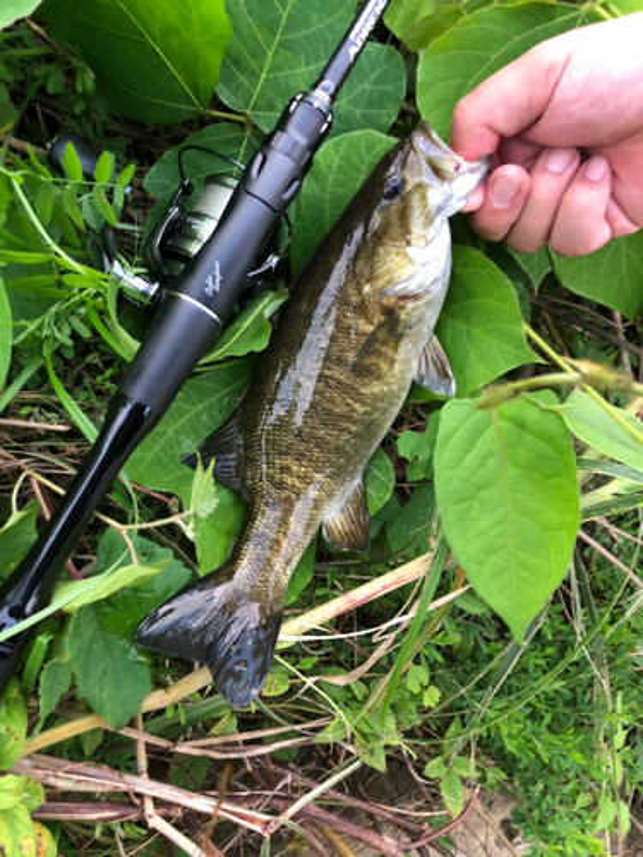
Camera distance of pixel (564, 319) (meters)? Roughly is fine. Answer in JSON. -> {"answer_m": 0.45}
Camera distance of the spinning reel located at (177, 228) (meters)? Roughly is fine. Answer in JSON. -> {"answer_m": 0.35}
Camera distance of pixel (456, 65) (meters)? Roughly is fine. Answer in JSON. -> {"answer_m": 0.34}
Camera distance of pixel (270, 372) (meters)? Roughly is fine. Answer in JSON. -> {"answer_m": 0.37}
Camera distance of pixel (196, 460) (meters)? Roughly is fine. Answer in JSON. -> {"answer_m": 0.37}
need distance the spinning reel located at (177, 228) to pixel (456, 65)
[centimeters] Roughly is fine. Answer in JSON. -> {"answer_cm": 15}
